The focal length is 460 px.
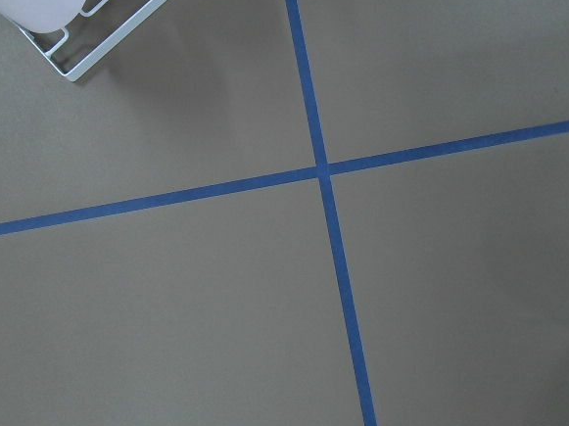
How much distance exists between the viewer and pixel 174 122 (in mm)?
399

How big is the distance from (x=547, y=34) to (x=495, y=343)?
0.27 metres

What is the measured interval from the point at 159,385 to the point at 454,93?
13.90 inches

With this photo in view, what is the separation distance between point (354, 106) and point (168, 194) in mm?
178

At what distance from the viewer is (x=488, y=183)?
385 millimetres

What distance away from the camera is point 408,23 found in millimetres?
398

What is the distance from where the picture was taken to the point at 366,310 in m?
0.38

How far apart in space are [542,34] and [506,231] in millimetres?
173

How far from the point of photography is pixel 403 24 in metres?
0.40

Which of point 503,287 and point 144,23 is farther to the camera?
point 144,23

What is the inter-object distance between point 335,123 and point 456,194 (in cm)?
11.8

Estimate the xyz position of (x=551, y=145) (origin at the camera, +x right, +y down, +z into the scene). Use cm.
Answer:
(22.4, -5.7, 38.5)

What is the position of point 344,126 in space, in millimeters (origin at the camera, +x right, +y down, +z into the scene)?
(51, -74, 393)

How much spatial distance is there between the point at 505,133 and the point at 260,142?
208mm

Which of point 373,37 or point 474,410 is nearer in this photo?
point 474,410

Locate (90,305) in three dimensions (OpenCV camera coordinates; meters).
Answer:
(-0.167, 0.079, 0.390)

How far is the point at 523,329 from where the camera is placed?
1.228 ft

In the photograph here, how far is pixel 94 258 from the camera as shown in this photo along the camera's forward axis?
1.289 ft

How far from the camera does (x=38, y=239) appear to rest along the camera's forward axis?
0.40m

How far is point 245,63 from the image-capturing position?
1.315 feet
